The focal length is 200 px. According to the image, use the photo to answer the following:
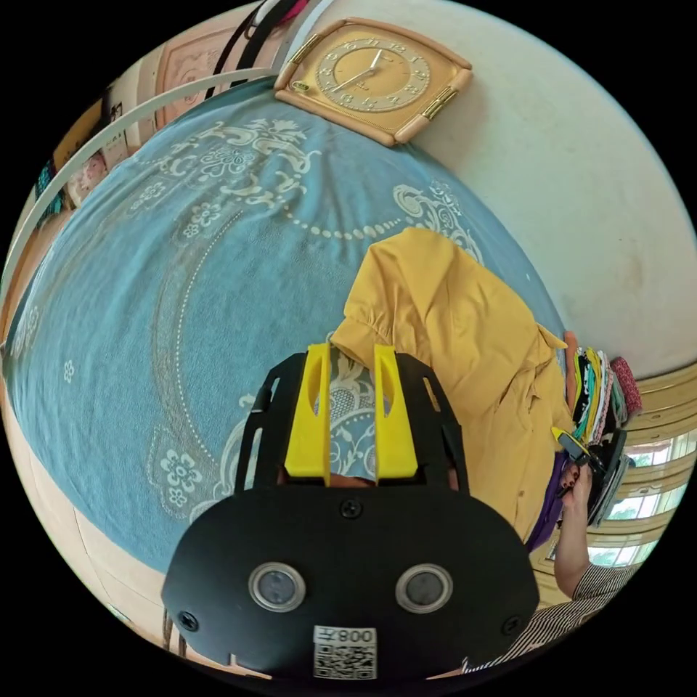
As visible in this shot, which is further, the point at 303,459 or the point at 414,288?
the point at 414,288

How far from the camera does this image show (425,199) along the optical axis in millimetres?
337

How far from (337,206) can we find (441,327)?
0.222 metres

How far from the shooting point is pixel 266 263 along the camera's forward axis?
7.85 inches

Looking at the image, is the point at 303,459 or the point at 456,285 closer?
the point at 303,459

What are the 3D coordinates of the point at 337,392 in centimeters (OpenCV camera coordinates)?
(-1.5, 3.8, 20.8)

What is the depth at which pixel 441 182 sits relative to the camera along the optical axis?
15.10 inches

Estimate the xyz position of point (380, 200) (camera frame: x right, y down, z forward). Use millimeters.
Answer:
(48, -258, 284)

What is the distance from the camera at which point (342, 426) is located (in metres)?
0.204

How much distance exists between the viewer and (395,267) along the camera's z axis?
234 millimetres

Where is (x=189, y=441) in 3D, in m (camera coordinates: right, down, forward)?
(-0.151, 0.081, 0.145)

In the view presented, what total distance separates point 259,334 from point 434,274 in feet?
0.737

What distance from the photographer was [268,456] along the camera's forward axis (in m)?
0.064

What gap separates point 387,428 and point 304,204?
285 millimetres

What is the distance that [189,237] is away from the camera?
16.6 cm

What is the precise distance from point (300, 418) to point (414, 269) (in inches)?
8.96

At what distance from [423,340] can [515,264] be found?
0.529 meters

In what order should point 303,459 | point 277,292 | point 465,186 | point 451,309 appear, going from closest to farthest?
point 303,459 < point 277,292 < point 451,309 < point 465,186

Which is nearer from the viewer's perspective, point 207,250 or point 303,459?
point 303,459

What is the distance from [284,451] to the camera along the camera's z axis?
0.066 m

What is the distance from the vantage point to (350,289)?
0.233 meters

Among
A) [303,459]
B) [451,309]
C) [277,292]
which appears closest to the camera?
[303,459]

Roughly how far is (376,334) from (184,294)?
0.210 m
